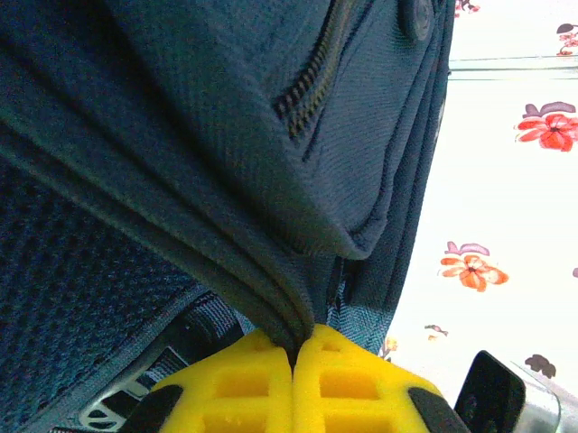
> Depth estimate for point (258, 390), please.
around 7.0 cm
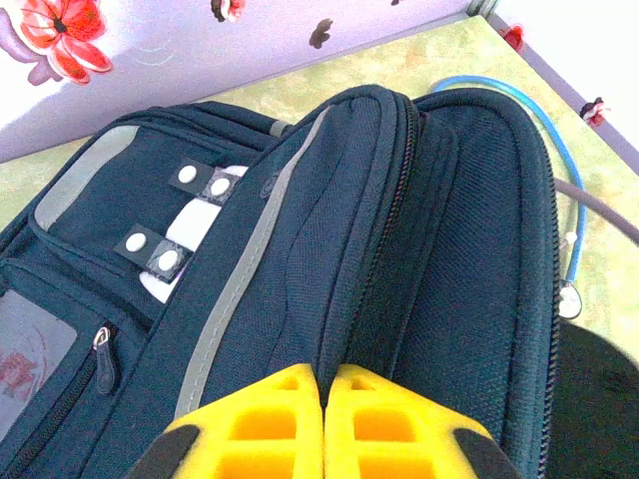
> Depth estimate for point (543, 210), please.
around 9.5 cm
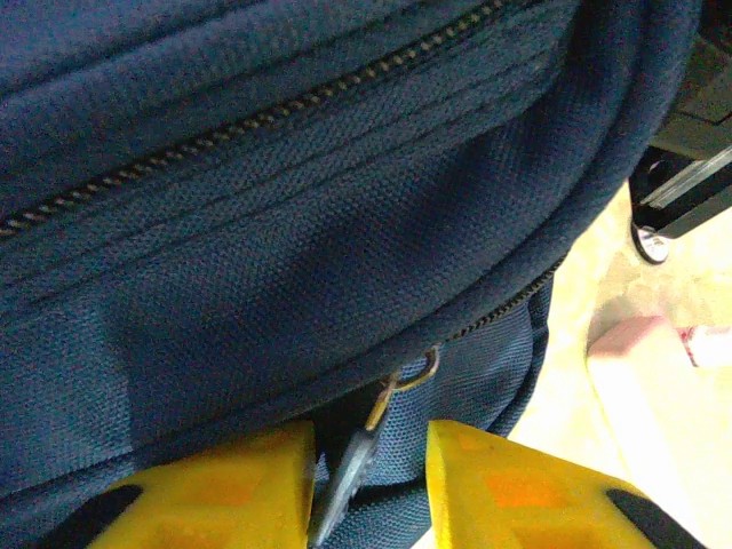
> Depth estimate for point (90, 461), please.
around 7.6 cm
